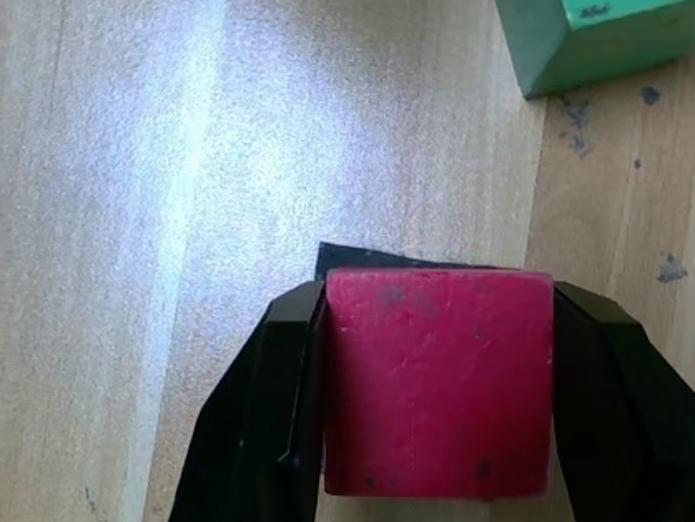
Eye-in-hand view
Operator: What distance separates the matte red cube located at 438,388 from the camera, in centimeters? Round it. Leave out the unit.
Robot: 11
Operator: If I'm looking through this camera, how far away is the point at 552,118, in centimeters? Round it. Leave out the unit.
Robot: 15
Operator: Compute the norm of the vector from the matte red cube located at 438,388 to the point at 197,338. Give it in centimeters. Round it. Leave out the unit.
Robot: 7
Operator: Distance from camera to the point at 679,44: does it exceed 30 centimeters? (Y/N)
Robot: N
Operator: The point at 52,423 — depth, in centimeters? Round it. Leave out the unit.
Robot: 16
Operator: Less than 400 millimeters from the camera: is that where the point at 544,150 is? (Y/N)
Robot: Y
